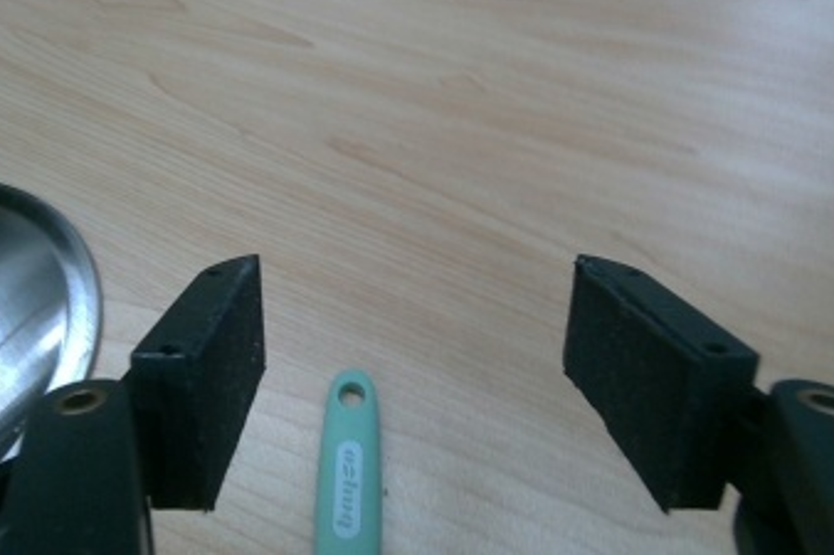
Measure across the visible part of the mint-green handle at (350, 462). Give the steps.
Actual size ~ 1.6 cm
Edge pixels: (322, 462), (378, 462)
Size in pixels = 378 - 322 = 56 px
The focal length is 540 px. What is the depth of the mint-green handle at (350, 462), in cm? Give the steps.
Distance from the camera = focal length * actual size / size in pixels = 540 * 1.6 / 56 = 15.4 cm
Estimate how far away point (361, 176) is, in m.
0.212
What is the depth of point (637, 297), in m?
0.085
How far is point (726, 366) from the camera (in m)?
0.068
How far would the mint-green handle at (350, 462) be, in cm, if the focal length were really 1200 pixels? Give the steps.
Distance from the camera = focal length * actual size / size in pixels = 1200 * 1.6 / 56 = 34.3 cm
